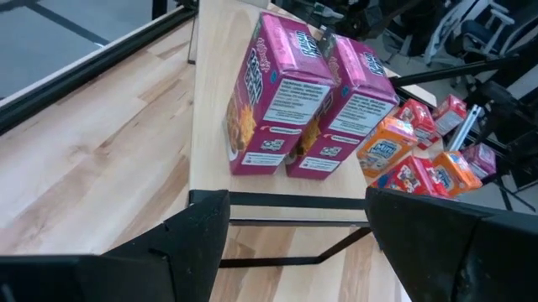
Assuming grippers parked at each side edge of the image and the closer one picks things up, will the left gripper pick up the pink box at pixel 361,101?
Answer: no
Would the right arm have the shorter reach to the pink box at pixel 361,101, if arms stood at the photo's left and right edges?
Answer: yes
